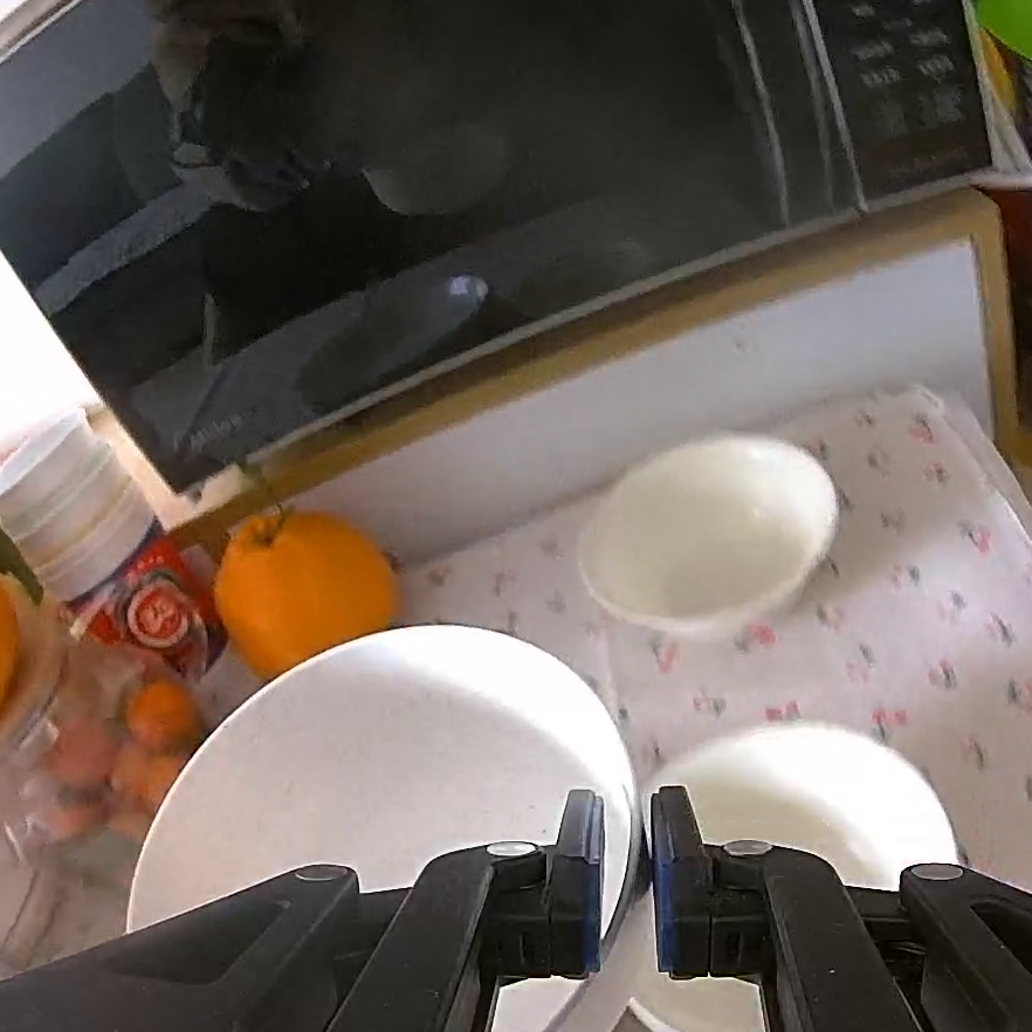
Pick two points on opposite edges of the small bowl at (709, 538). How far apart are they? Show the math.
Physical size ≈ 11.5 cm
Edge pixels: (595, 597), (827, 474)
Size in the image = √((827 - 595)² + (597 - 474)²) = 263 px
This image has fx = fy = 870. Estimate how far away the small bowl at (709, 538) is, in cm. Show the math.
Depth = focal length × physical size / size in the image = 870 × 11.5 / 263 = 38.0 cm
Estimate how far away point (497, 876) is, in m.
0.090
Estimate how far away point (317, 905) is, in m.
0.078
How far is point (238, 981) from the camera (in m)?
0.065
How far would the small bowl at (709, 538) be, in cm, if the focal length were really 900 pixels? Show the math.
Depth = focal length × physical size / size in the image = 900 × 11.5 / 263 = 39.4 cm
